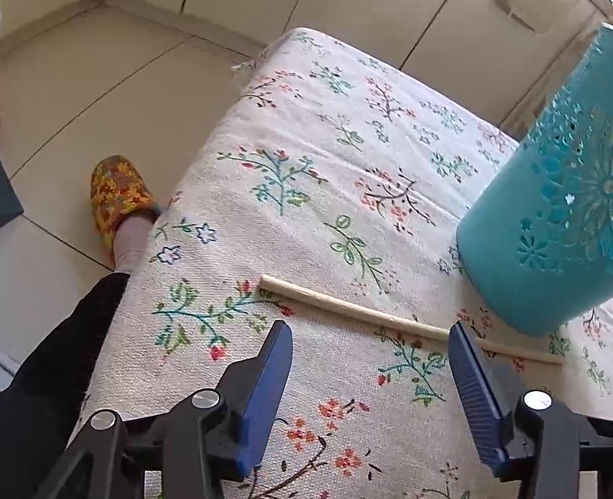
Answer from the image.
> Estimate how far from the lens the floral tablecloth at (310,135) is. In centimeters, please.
21.2 centimeters.
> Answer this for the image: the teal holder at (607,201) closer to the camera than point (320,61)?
Yes.
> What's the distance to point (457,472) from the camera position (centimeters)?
12.3 centimeters.
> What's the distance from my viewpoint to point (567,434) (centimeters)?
5.4 centimeters.
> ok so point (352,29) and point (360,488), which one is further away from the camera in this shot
Point (352,29).
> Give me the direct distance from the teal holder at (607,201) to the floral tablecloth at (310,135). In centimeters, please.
16.6 centimeters.
